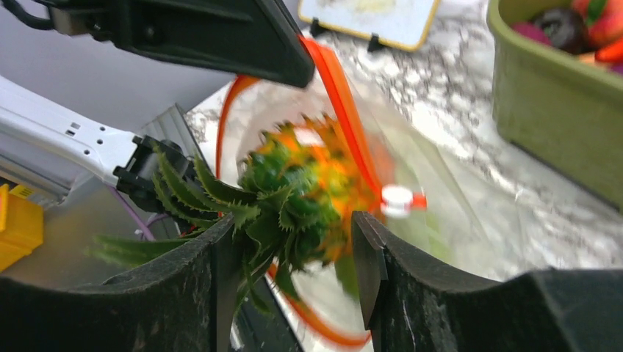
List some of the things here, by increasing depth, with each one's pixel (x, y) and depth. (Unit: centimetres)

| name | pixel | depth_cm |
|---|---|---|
| green plastic bin | [566, 113] | 28.2 |
| purple eggplant | [526, 29] | 32.1 |
| yellow plastic box | [21, 219] | 58.4 |

